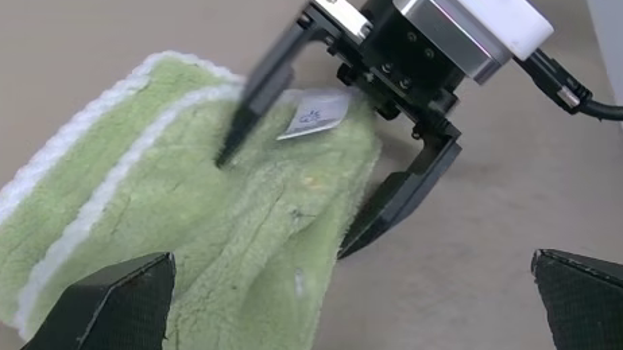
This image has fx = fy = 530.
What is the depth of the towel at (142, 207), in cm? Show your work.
Physical span ≈ 11.5 cm
Endpoints: (22, 168), (330, 270)
Span in pixels = √((330 − 22)² + (270 − 168)²) = 324 px
Depth = focal length × physical span / span in pixels = 530 × 11.5 / 324 = 18.8 cm
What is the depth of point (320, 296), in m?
0.19
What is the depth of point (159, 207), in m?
0.19
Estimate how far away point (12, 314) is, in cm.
17.1
